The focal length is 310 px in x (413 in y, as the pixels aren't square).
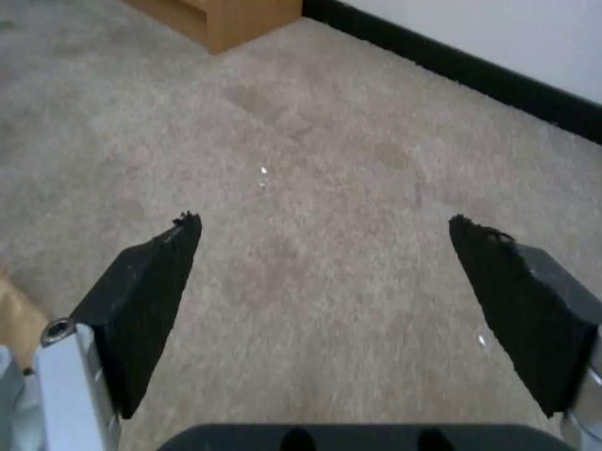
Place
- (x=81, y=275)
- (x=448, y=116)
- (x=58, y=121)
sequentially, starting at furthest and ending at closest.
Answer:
(x=448, y=116)
(x=58, y=121)
(x=81, y=275)

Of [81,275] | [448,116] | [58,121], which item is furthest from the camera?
[448,116]

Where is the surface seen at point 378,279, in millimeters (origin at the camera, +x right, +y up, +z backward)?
(81, -42, -322)

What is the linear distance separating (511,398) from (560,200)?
1.021 feet

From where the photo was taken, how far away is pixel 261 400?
237mm

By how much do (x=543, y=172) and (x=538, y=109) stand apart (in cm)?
17.9

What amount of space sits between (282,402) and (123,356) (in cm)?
18.2

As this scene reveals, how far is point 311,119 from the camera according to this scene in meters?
0.498

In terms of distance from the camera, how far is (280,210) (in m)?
0.363

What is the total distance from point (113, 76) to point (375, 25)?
557 millimetres

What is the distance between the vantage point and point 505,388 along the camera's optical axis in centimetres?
26.7

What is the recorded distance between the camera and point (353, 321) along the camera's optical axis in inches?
11.34

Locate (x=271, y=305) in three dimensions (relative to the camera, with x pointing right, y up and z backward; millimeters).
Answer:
(-28, -56, -288)

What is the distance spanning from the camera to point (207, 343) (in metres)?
0.259

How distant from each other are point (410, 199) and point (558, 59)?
421 mm

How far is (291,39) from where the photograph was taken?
2.287ft

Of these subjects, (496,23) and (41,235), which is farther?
(496,23)

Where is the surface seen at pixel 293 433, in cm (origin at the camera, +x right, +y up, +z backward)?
(-0.1, -2.5, -5.0)

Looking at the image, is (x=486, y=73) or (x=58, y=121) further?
(x=486, y=73)

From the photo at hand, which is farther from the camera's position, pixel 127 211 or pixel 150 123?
pixel 150 123

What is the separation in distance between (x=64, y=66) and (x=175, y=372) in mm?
483

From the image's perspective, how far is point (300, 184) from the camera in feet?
1.305

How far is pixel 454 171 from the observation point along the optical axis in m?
0.461
